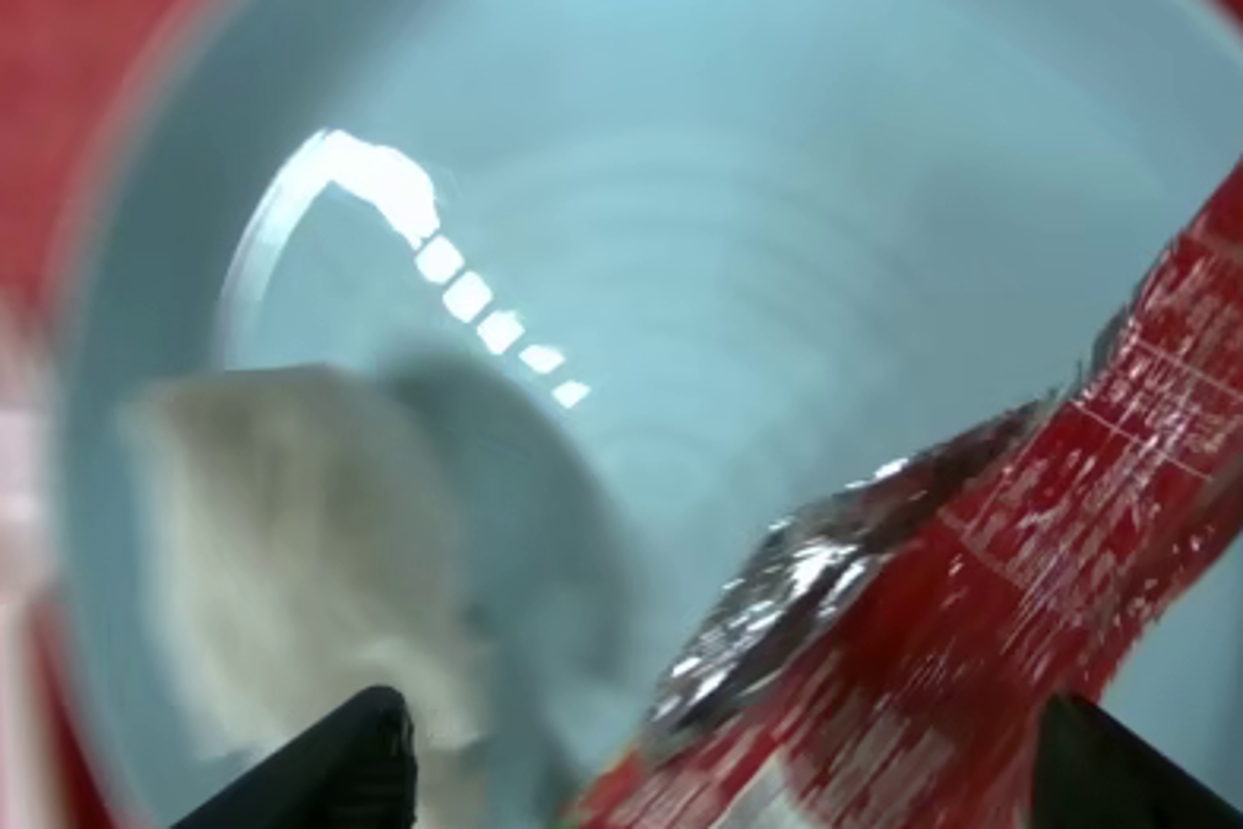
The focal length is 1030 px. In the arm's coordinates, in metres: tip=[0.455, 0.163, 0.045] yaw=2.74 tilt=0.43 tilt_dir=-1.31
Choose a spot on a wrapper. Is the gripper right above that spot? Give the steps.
Wrapper: at (804, 808)
Going straight down, the gripper lands at: (781, 640)
Offset right in the picture ≈ 0.003 m
Offset up in the picture ≈ -0.020 m
Picture right, in the arm's axes = (cos(yaw), sin(yaw)) = (cos(2.74), sin(2.74)) = (-0.920, 0.391)
Picture up, in the arm's axes = (-sin(yaw), cos(yaw)) = (-0.391, -0.920)
Move = offset right × picture right + offset up × picture up = 0.003 × (-0.920, 0.391) + (-0.020) × (-0.391, -0.920) = (0.005, 0.020) m
Goal = tip + move = (0.455, 0.163) + (0.005, 0.020) = (0.460, 0.183) m
Length of the move = √(0.005² + 0.020²) = 0.021 m
Lined up (within 0.02 m)? 0.021 ≥ 0.02, so no
